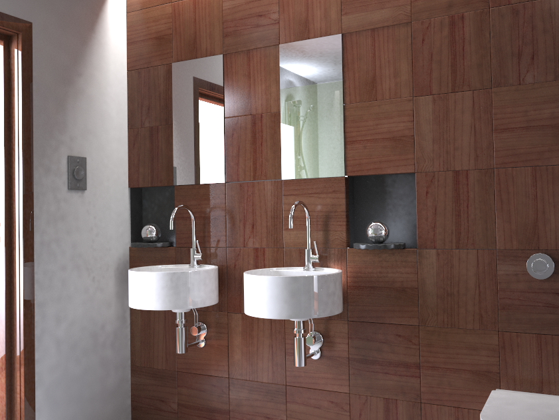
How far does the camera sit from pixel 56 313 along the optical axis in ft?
9.09

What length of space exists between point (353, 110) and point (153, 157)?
3.74 feet

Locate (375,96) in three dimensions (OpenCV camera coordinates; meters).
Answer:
(0.42, -0.49, 2.54)

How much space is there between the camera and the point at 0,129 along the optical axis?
2.65 meters

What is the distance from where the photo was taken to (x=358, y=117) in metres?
2.58

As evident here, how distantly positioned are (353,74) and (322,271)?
88 cm

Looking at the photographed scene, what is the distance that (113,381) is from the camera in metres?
3.08

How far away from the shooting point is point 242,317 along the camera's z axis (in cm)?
286

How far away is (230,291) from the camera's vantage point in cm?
289

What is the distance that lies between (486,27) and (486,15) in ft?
0.16

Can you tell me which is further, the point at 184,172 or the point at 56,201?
the point at 184,172

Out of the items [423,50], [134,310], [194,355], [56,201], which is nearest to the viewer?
[423,50]

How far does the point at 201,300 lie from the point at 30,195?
898mm

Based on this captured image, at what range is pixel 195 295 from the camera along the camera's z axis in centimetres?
263

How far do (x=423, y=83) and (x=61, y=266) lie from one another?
6.06 ft

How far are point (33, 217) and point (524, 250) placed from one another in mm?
2092

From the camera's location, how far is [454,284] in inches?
93.5

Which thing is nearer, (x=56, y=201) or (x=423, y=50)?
(x=423, y=50)

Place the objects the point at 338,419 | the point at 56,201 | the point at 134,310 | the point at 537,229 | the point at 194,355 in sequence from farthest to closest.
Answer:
the point at 134,310
the point at 194,355
the point at 56,201
the point at 338,419
the point at 537,229

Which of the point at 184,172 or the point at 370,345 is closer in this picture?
the point at 370,345

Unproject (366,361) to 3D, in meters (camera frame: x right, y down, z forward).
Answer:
(0.38, 0.65, 2.55)

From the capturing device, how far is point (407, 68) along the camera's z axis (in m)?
2.47

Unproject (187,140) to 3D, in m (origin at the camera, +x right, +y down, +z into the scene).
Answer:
(-0.47, -0.36, 3.01)
